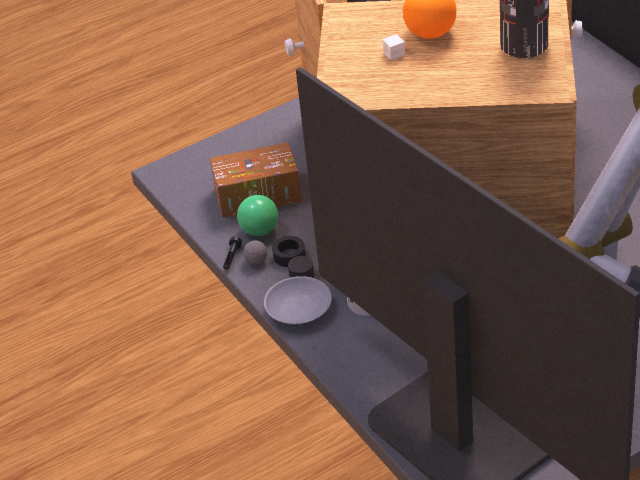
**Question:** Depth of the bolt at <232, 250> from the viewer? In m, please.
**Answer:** 2.43 m

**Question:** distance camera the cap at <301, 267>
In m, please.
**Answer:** 2.38 m

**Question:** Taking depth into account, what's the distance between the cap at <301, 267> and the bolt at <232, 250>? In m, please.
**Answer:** 0.12 m

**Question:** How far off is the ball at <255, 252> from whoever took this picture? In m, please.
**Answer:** 2.40 m

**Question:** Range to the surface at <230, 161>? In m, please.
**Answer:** 2.51 m

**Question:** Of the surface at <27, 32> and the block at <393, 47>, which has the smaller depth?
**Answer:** the block at <393, 47>

